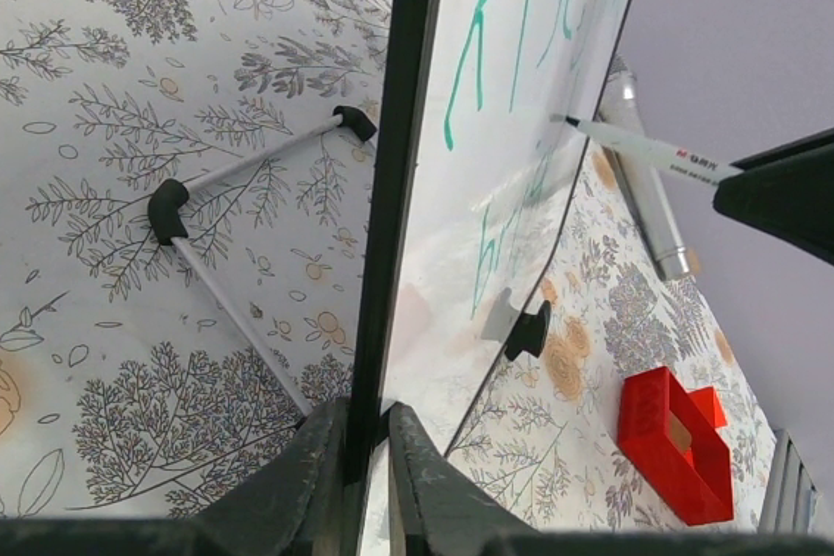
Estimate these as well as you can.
In the photo, does the marker at column 678, row 162 lie right or left of the whiteboard at column 527, row 34?
right

Versus the marker at column 678, row 162, is the whiteboard at column 527, row 34 closer or farther in camera depth?
closer

